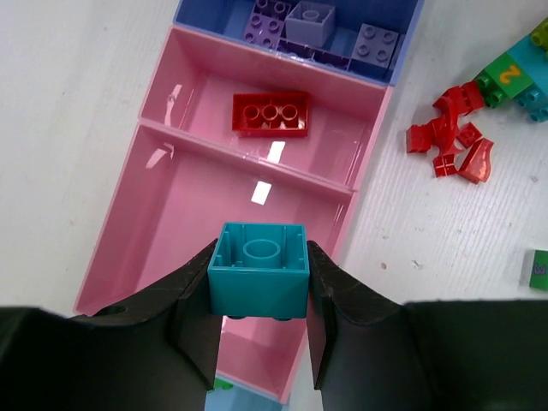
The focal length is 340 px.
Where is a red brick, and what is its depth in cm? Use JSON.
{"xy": [270, 115], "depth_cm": 28.7}
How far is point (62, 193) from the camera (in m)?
0.324
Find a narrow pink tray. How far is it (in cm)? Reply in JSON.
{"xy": [342, 154], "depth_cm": 29.3}
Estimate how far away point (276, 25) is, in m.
0.280
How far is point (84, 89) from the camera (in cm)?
32.7
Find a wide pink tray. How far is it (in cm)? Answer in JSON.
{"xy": [183, 214], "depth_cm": 30.6}
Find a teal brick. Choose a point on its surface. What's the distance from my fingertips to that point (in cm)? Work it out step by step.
Where the fingertips would meet: at (263, 246), depth ≈ 14.9 cm
Teal brick: at (259, 267), depth ≈ 11.4 cm
Forward = object depth − fingertip depth = 11.4 − 14.9 = -3.5 cm
Right of the fingertips ≈ 0.0 cm
Down from the fingertips ≈ 0.3 cm
Straight-line distance = √(forward² + right² + down²) = √((-3.5)² + 0.0² + 0.3²) = 3.5 cm
